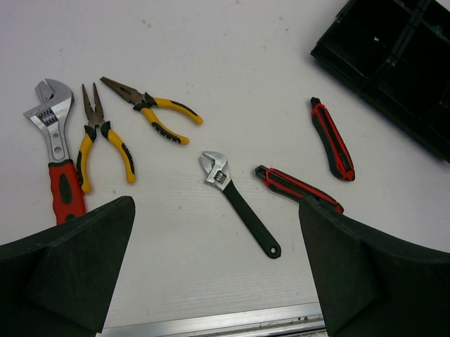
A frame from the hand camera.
What's the distance from my viewpoint to the red-handled adjustable wrench at (55,151)? Answer in a sentence.
Answer:
The red-handled adjustable wrench at (55,151) sits 0.365 meters from the camera.
I want to know how far the black-handled adjustable wrench at (240,205) is from the camera. Answer in a sentence.
Answer:
The range from the camera to the black-handled adjustable wrench at (240,205) is 0.406 meters.
quick check: the red-handled adjustable wrench at (55,151) left or right of the tool tip
Answer in a sentence.
Answer:
Aligning the TCP with the red-handled adjustable wrench at (55,151) requires a shift to the left.
